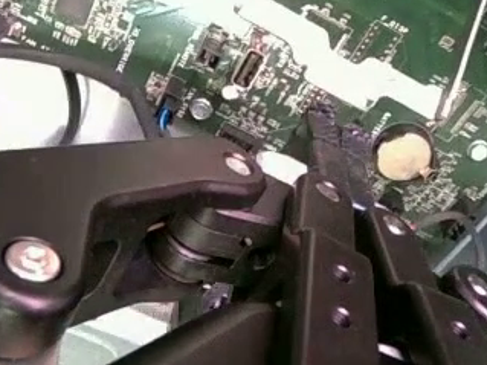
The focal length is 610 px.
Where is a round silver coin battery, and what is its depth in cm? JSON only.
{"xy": [406, 153], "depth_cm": 21.6}
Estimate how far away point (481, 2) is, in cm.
18.6
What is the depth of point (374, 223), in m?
0.125
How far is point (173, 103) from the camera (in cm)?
21.2
